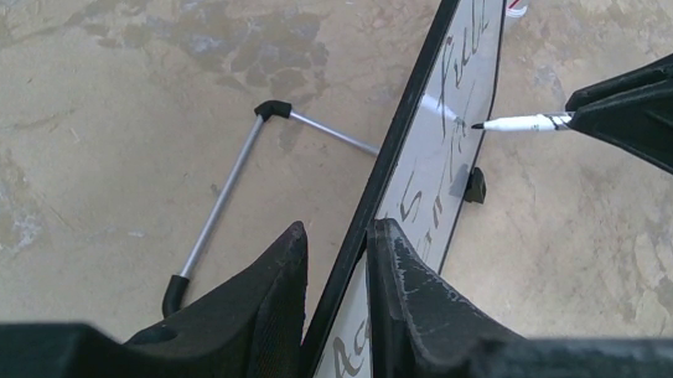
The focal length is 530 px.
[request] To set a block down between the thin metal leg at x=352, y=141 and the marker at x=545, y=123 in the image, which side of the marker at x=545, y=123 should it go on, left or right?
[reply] left
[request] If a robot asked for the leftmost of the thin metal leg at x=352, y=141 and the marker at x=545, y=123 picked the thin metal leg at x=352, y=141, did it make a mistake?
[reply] no
